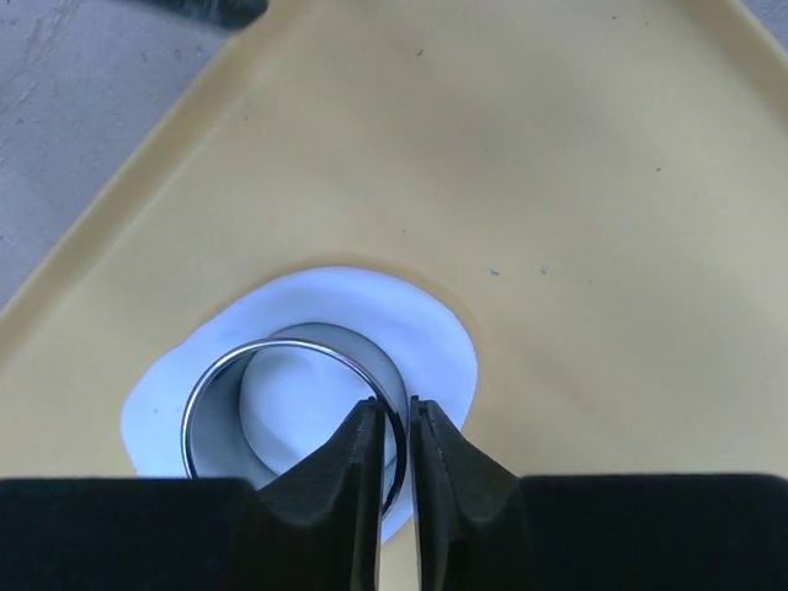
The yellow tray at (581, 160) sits 3.4 inches from the gripper's fingertips.
